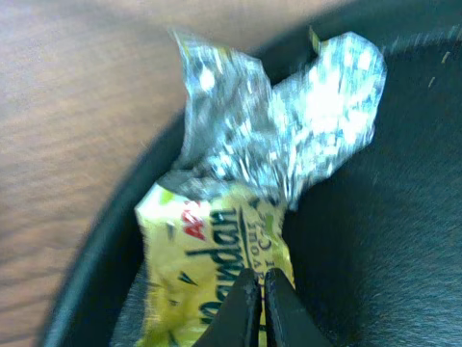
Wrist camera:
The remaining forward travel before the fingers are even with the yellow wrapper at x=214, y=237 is 0.010 m.
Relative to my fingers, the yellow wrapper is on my left.
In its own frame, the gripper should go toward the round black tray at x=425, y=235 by 0.061 m right and 0.002 m up.
